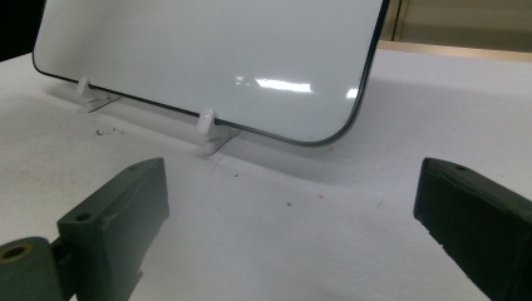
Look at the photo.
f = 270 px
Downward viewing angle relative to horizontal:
39 deg
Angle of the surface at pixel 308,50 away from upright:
40 deg
